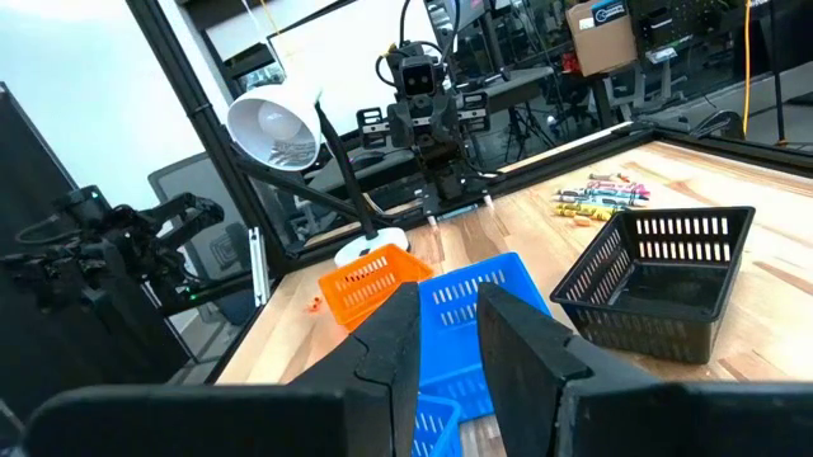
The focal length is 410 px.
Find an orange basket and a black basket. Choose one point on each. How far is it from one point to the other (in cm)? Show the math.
Orange basket: at (360, 286), depth: about 55.9 cm
Black basket: at (642, 292), depth: about 37.2 cm
Offset in the image plane: about 28.1 cm
Depth offset = 55.9 - 37.2 = 18.7 cm
Total distance = sqrt(offset in the image plane^2 + depth offset^2) = sqrt(28.1^2 + 18.7^2) = 33.8 cm
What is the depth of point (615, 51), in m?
2.135
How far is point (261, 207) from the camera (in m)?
0.761
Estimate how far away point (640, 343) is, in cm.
29.8
